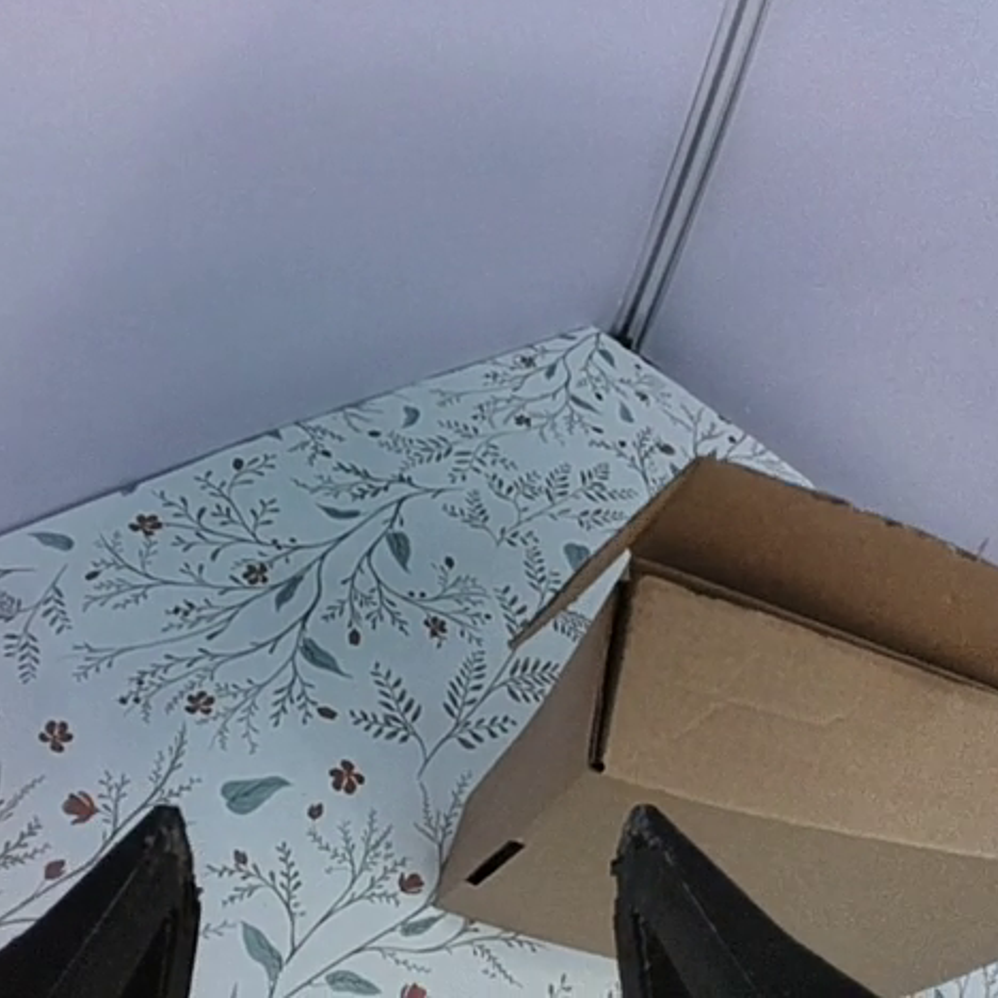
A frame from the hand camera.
Relative to the hand, does the box at (847, 700) fall on the left or right?
right
What advance is still needed to bring the fingertips level with the box at (847, 700)? Give it in centimeters. Roughly is fine.
7 cm
